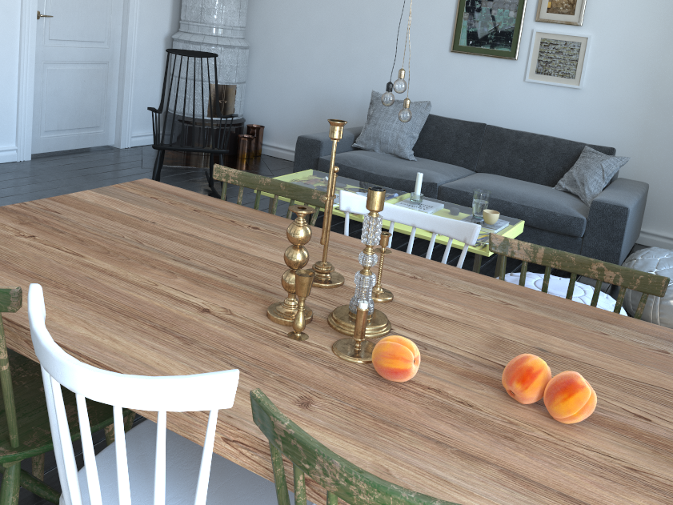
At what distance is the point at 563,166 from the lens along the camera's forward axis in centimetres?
499

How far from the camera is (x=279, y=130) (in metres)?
6.66

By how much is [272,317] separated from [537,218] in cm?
322

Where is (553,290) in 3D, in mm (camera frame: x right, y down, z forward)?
(886, 150, 2931)

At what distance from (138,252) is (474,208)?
2.36 metres

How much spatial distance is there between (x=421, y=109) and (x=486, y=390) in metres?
4.23

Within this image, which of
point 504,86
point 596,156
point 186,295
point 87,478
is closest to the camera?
point 87,478

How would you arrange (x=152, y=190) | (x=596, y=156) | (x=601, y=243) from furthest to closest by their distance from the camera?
(x=596, y=156) → (x=601, y=243) → (x=152, y=190)

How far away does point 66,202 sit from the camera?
2.16 meters

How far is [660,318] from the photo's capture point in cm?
359

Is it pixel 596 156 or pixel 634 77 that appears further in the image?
pixel 634 77

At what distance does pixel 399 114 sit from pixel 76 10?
129 inches

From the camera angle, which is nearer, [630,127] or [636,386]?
[636,386]

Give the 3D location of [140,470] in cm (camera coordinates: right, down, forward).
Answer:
(-39, 42, 147)

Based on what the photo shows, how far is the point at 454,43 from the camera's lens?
560cm

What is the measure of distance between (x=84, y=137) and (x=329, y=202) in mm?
4857

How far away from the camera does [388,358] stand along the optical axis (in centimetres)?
132

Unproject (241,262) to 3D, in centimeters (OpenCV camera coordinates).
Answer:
(-25, 2, 185)

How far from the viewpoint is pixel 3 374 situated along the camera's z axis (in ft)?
4.51

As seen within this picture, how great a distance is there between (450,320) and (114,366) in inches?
29.8

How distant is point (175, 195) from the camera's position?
237cm

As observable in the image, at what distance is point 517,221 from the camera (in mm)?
12530

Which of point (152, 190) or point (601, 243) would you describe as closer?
point (152, 190)
